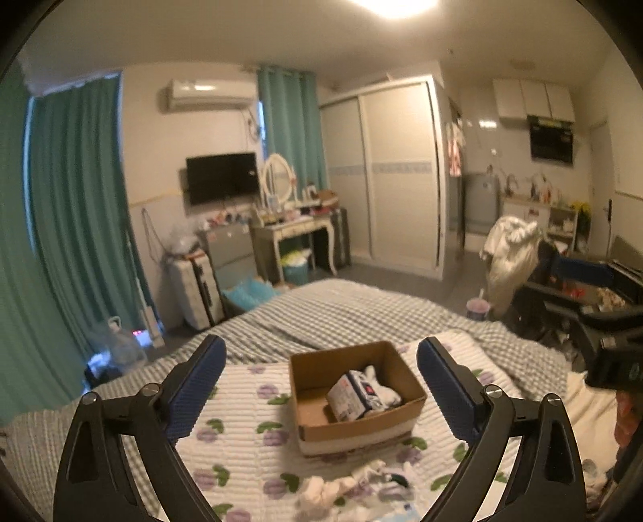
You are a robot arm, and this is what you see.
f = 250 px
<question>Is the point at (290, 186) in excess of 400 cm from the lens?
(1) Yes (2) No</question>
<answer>2</answer>
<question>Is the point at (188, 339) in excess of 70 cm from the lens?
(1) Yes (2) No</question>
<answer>1</answer>
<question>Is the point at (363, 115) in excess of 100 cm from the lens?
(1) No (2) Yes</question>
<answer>2</answer>
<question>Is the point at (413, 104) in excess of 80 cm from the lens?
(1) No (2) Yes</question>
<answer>2</answer>
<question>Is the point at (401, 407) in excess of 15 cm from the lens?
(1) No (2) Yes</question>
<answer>2</answer>
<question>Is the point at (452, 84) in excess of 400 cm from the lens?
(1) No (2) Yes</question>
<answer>1</answer>
